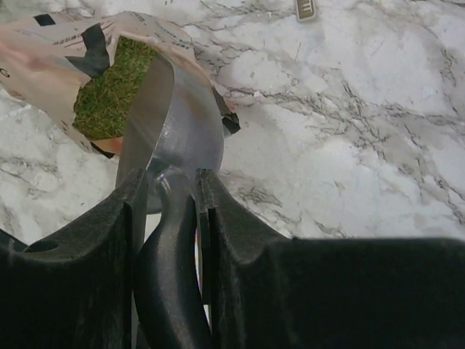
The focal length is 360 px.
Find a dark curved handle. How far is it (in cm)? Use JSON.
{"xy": [172, 316], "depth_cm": 8.6}
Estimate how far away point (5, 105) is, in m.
0.484
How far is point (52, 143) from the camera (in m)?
0.473
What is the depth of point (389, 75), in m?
0.389
